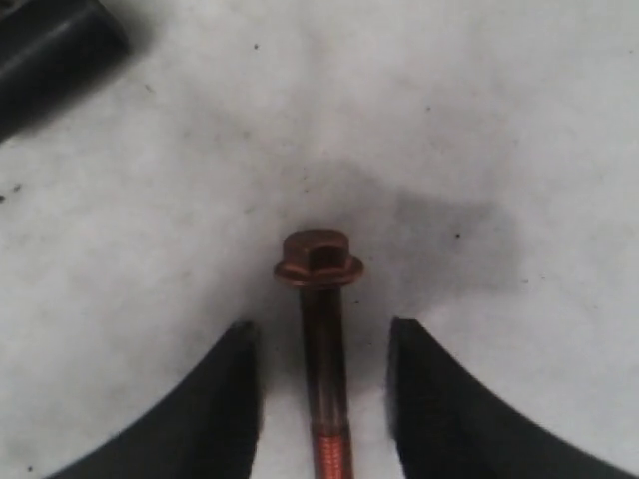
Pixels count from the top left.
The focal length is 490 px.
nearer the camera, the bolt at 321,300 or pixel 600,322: the bolt at 321,300
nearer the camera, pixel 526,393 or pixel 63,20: pixel 63,20
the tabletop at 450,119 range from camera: 13 centimeters
